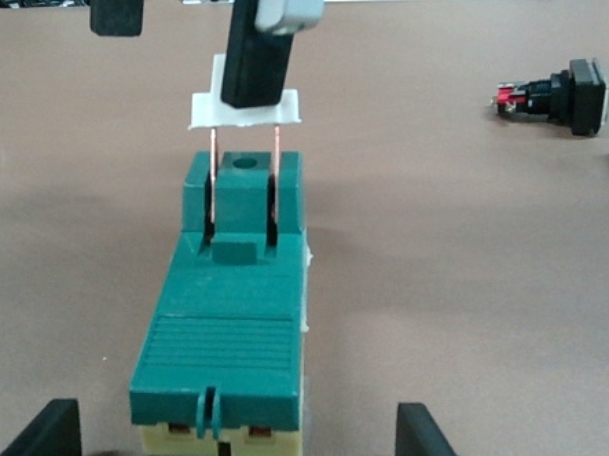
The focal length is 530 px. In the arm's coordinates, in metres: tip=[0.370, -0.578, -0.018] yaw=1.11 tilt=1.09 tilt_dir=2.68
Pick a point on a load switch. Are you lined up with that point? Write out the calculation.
Load switch: at (224, 324)
Going straight down, the gripper lands at: (237, 432)
Offset right in the image ≈ -0.002 m
Offset up in the image ≈ 0.008 m
Image right, in the arm's axes = (cos(yaw), sin(yaw)) = (cos(1.11), sin(1.11)) = (0.445, 0.896)
Image up, in the arm's axes = (-sin(yaw), cos(yaw)) = (-0.896, 0.445)
Move = offset right * image right + offset up * image up = -0.002 * (0.445, 0.896) + 0.008 * (-0.896, 0.445) = (-0.008, 0.002) m
Goal = tip + move = (0.370, -0.578) + (-0.008, 0.002) = (0.362, -0.576) m
Length of the move = sqrt((-0.008)^2 + 0.002^2) = 0.008 m
Lined up (within 0.02 m)? 0.008 < 0.02, so yes
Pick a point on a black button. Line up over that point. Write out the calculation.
Black button: at (554, 99)
Going straight down, the gripper lands at: (237, 432)
Offset right in the image ≈ 0.189 m
Offset up in the image ≈ 0.215 m
Image right, in the arm's axes = (cos(yaw), sin(yaw)) = (cos(1.11), sin(1.11)) = (0.445, 0.896)
Image up, in the arm's axes = (-sin(yaw), cos(yaw)) = (-0.896, 0.445)
Move = offset right * image right + offset up * image up = 0.189 * (0.445, 0.896) + 0.215 * (-0.896, 0.445) = (-0.109, 0.265) m
Goal = tip + move = (0.370, -0.578) + (-0.109, 0.265) = (0.261, -0.313) m
Length of the move = sqrt((-0.109)^2 + 0.265^2) = 0.287 m
Lined up to begin with (within 0.02 m)? 0.287 >= 0.02, so no
